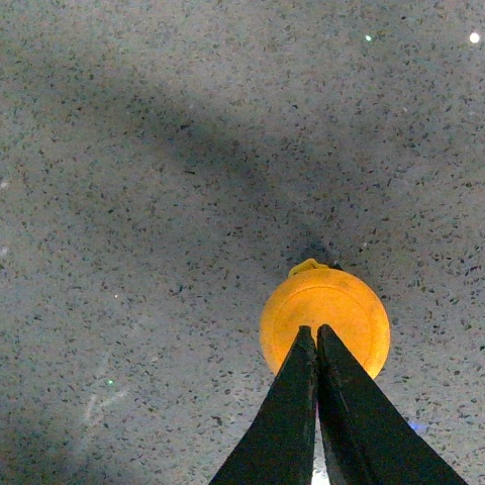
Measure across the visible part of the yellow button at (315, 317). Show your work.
Actual size ≈ 3.6 cm
Edge pixels: (262, 315), (388, 320)
Size in pixels = sqrt((388 - 262)^2 + (320 - 315)^2) = 126 px
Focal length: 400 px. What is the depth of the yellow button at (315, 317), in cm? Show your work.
Depth = focal length * actual size / size in pixels = 400 * 3.6 / 126 = 11.4 cm
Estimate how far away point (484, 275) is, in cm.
17.5
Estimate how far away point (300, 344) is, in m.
0.090
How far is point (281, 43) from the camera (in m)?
0.196
